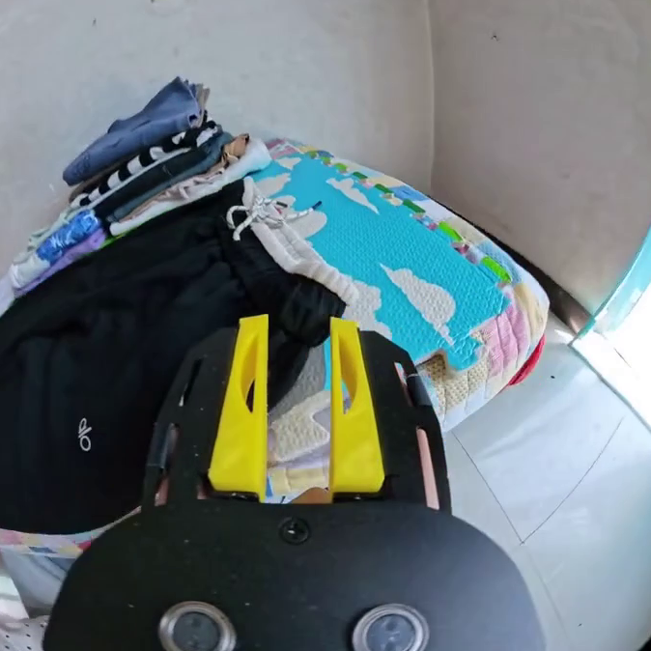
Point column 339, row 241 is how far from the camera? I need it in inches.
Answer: around 17.1 in
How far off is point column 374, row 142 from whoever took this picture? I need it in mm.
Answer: around 1370 mm
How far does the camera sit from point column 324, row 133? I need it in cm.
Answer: around 121.5 cm
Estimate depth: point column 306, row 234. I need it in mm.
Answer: around 463 mm
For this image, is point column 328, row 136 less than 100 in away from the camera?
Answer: yes
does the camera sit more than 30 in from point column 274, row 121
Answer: yes
